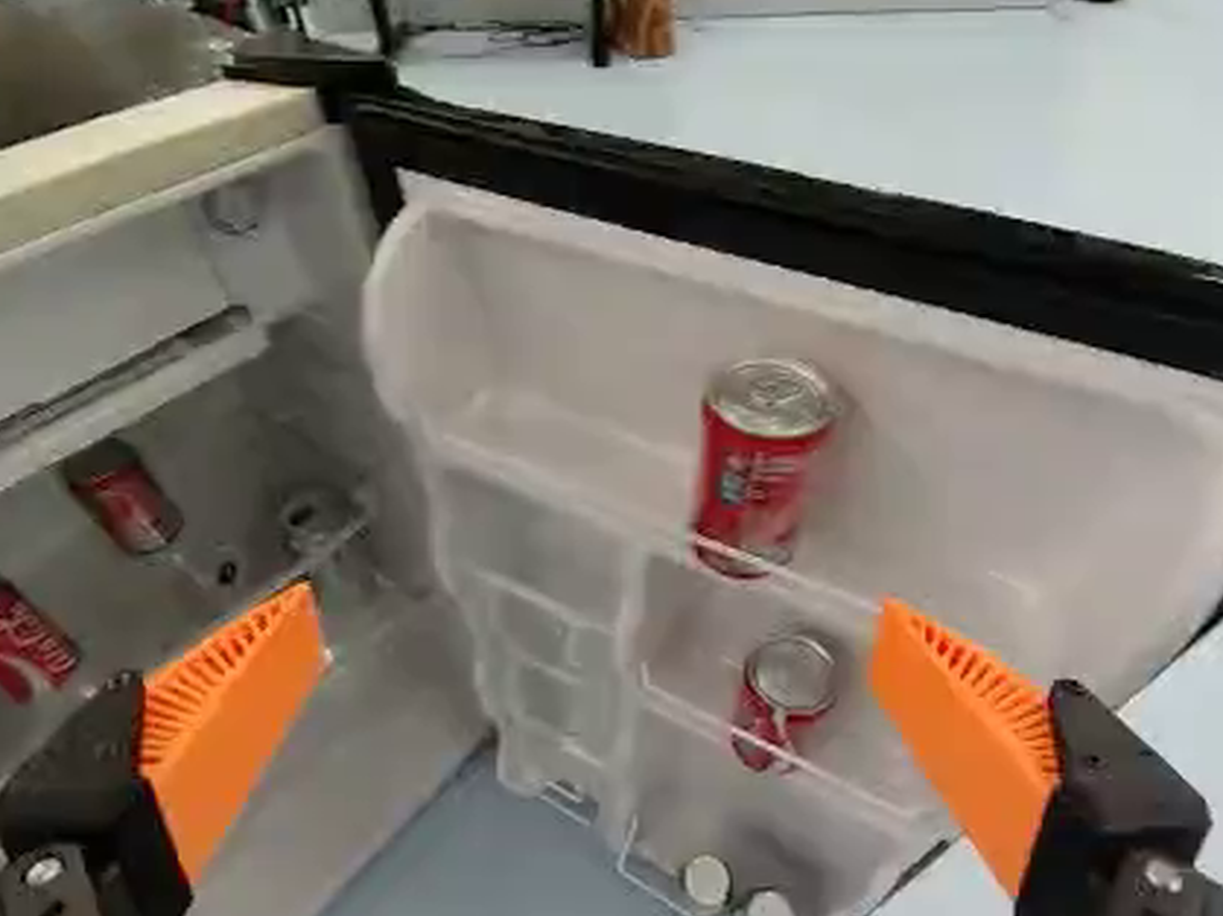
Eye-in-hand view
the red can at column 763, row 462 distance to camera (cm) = 30.3
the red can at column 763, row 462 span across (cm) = 4.8
